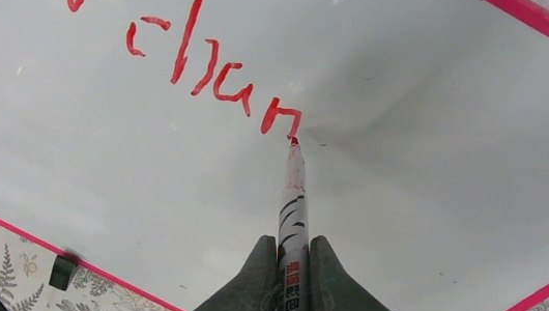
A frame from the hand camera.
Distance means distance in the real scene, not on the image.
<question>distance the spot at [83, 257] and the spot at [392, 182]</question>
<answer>The vector from the spot at [83, 257] to the spot at [392, 182] has a length of 234 millimeters.</answer>
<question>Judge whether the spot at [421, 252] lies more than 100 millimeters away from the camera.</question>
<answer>yes</answer>
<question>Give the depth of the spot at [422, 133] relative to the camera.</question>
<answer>Seen from the camera, the spot at [422, 133] lies at a depth of 177 millimeters.</answer>
